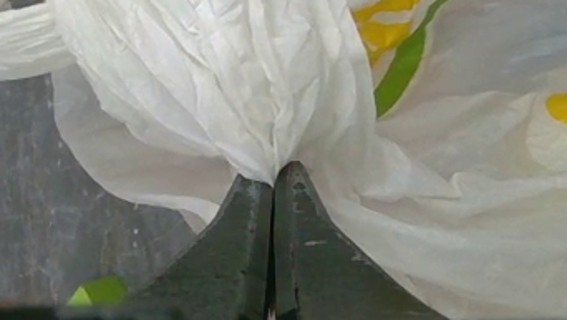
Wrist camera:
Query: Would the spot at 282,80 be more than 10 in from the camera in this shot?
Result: nope
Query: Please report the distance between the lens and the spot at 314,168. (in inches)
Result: It's about 5 in away.
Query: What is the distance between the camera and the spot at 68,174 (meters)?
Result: 0.42 m, roughly.
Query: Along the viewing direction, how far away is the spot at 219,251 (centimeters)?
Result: It's roughly 10 cm from the lens.
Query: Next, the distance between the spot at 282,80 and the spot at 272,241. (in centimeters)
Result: Just about 4 cm.
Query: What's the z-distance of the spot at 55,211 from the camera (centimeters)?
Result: About 43 cm.
